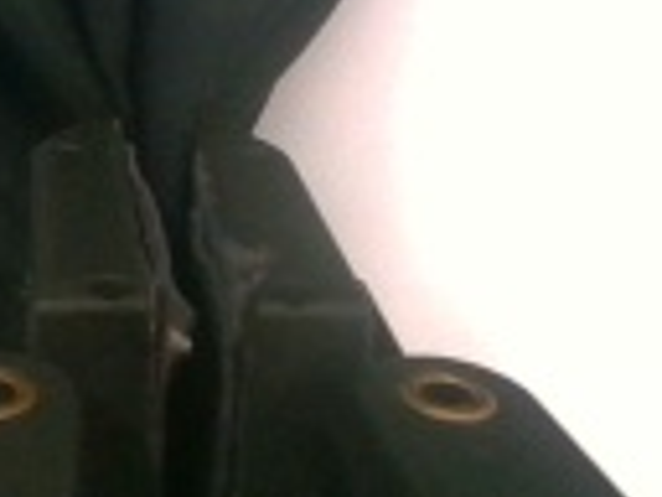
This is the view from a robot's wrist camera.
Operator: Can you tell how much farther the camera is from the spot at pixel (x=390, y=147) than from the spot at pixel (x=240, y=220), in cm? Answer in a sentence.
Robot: How much farther the spot at pixel (x=390, y=147) is than the spot at pixel (x=240, y=220) from the camera: 8.4 centimeters.
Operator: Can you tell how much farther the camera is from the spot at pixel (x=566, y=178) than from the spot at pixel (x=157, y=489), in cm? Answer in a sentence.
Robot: How much farther the spot at pixel (x=566, y=178) is than the spot at pixel (x=157, y=489) from the camera: 9.9 centimeters.
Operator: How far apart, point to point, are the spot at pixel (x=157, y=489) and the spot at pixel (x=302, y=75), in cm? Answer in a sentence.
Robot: As the crow flies, the spot at pixel (x=157, y=489) to the spot at pixel (x=302, y=75) is 10.3 centimeters.
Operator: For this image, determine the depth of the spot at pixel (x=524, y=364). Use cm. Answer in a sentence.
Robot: The z-distance from the camera to the spot at pixel (x=524, y=364) is 16.7 centimeters.
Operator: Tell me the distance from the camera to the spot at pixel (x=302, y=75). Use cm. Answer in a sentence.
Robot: From the viewpoint of this photo, the spot at pixel (x=302, y=75) is 17.6 centimeters away.
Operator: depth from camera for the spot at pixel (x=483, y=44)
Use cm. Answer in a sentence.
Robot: In camera coordinates, the spot at pixel (x=483, y=44) has a depth of 18.8 centimeters.
